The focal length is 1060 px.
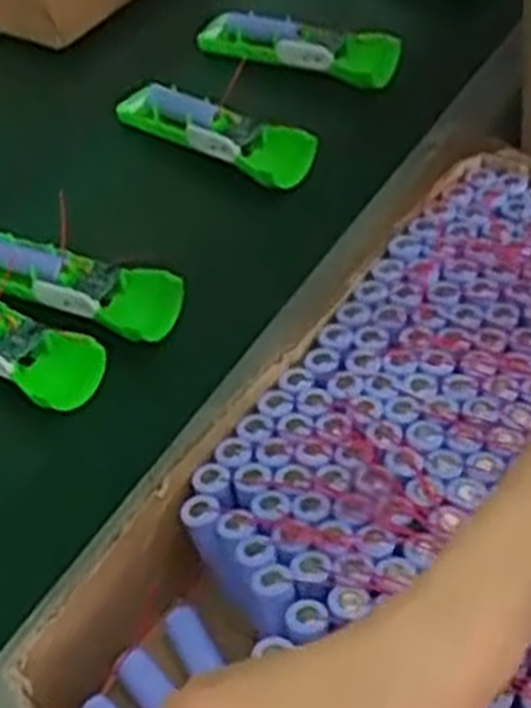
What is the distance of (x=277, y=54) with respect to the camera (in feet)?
2.703

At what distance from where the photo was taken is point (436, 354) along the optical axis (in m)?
0.540

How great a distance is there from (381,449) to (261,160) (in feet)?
0.987

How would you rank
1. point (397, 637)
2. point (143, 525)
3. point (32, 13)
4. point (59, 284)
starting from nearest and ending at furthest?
1. point (397, 637)
2. point (143, 525)
3. point (59, 284)
4. point (32, 13)

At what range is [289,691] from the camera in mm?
293

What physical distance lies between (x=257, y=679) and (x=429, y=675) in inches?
1.92

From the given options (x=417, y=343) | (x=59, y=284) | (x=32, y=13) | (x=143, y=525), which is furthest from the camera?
(x=32, y=13)

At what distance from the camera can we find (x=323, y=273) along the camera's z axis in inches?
27.47

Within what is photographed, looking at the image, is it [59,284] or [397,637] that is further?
[59,284]

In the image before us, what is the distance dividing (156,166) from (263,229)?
95 millimetres

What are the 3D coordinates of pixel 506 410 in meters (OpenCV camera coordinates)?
(0.115, 0.027, 0.513)

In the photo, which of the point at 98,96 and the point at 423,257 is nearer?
the point at 423,257

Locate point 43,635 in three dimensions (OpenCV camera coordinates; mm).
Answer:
(-91, 115, 423)

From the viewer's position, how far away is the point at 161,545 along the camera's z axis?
474 millimetres

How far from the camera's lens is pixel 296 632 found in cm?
43.2

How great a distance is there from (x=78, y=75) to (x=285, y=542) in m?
0.523

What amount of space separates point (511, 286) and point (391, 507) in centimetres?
15.3

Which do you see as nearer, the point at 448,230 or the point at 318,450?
the point at 318,450

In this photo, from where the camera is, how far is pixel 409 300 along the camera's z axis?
22.21 inches

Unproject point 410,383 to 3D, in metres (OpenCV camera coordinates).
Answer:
(0.071, 0.015, 0.527)

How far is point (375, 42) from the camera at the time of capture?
804 millimetres

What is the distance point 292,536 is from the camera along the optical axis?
0.466m

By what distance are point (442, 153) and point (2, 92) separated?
1.111 feet
